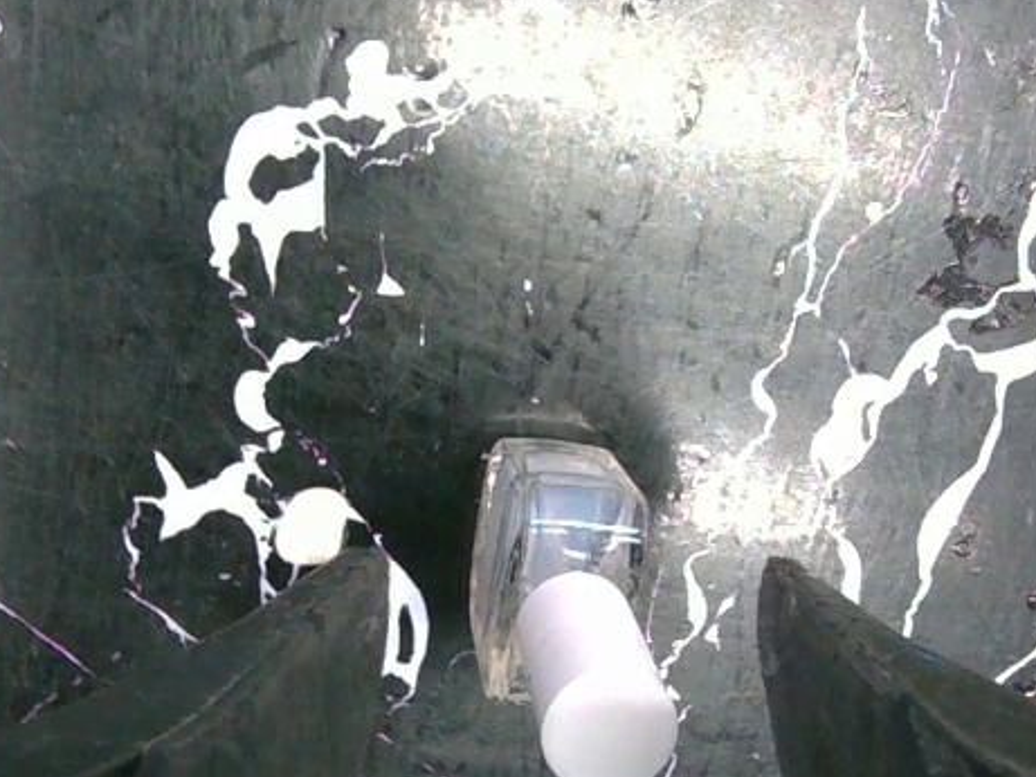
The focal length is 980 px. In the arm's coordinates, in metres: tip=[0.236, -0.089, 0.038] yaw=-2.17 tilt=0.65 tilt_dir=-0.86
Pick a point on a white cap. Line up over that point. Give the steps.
White cap: at (603, 706)
Spot straight below the gripper: (567, 578)
Error right in the image ≈ -0.004 m
Error up in the image ≈ 0.002 m
Image right, in the arm's axes = (cos(yaw), sin(yaw)) = (cos(-2.17), sin(-2.17)) = (-0.564, -0.826)
Image up, in the arm's axes = (-sin(yaw), cos(yaw)) = (0.826, -0.564)
Move = error right · image right + error up · image up = -0.004 · (-0.564, -0.826) + 0.002 · (0.826, -0.564) = (0.004, 0.002) m
Goal = tip + move = (0.236, -0.089) + (0.004, 0.002) = (0.240, -0.087) m
Length of the move = √(0.004² + 0.002²) = 0.004 m
Lined up to begin with (within 0.02 m)? 0.004 < 0.02, so yes
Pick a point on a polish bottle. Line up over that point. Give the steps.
Polish bottle: at (556, 582)
Spot straight below the gripper: (567, 578)
Error right in the image ≈ -0.005 m
Error up in the image ≈ 0.005 m
Image right, in the arm's axes = (cos(yaw), sin(yaw)) = (cos(-2.17), sin(-2.17)) = (-0.564, -0.826)
Image up, in the arm's axes = (-sin(yaw), cos(yaw)) = (0.826, -0.564)
Move = error right · image right + error up · image up = -0.005 · (-0.564, -0.826) + 0.005 · (0.826, -0.564) = (0.007, 0.001) m
Goal = tip + move = (0.236, -0.089) + (0.007, 0.001) = (0.243, -0.088) m
Length of the move = √(0.007² + 0.001²) = 0.007 m
Lined up to begin with (within 0.02 m)? 0.007 < 0.02, so yes
